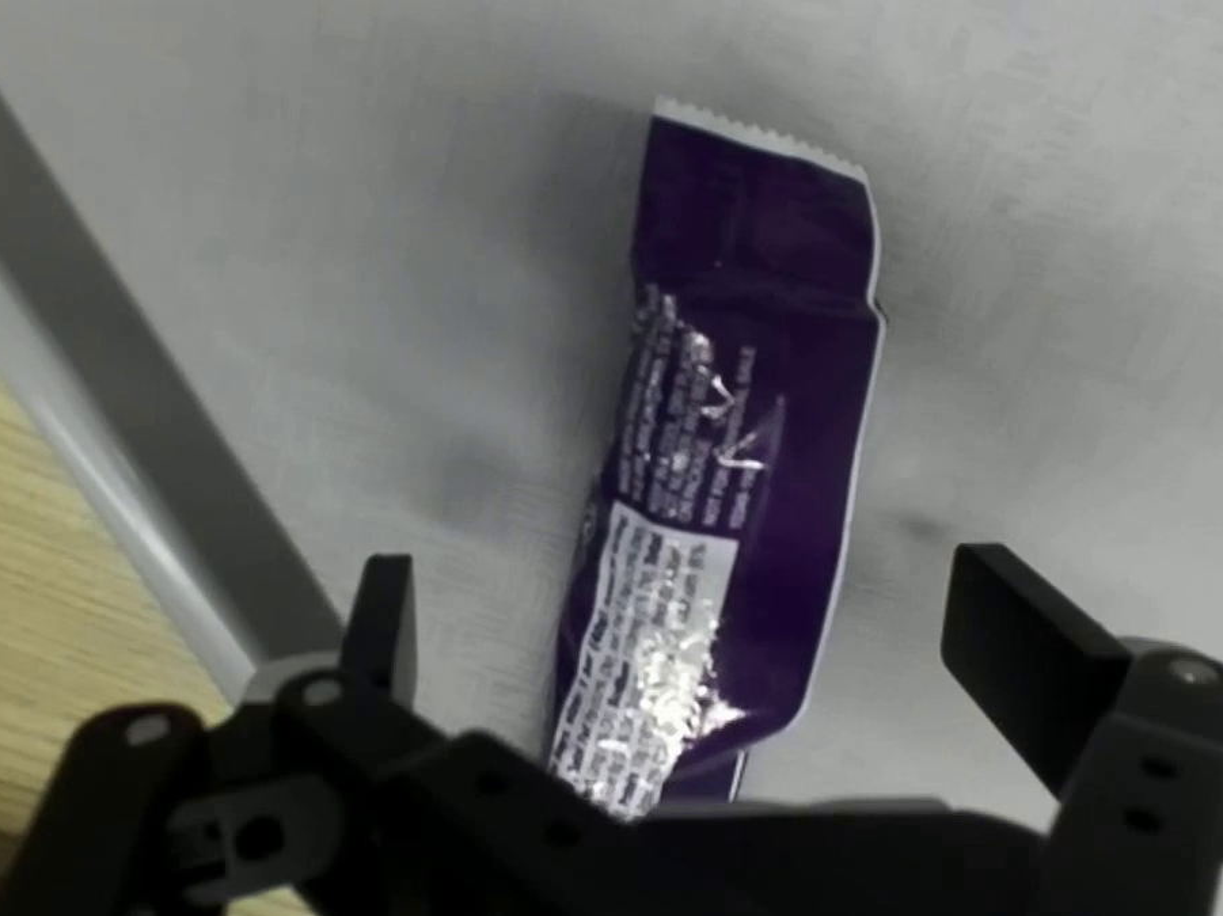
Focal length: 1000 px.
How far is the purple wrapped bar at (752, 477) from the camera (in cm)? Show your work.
Real size ~ 3.8 cm
Edge pixels: (607, 451), (851, 495)
Size in pixels = sqrt((851 - 607)**2 + (495 - 451)**2) = 248 px
Depth = focal length * real size / size in pixels = 1000 * 3.8 / 248 = 15.3 cm
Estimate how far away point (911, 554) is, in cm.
17.8
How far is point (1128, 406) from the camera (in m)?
0.166
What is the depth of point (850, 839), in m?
0.094
